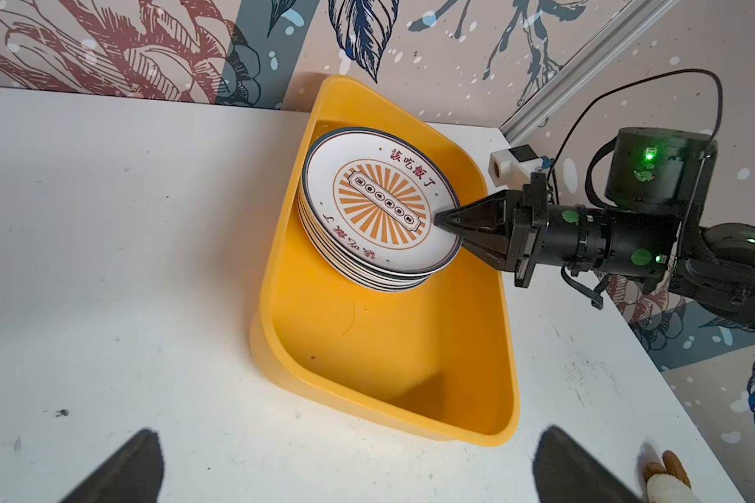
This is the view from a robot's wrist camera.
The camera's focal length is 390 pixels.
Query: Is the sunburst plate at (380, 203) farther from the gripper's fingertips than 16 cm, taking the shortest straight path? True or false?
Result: true
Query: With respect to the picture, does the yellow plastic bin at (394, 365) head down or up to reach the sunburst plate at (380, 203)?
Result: up
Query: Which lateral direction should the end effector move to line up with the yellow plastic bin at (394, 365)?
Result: right
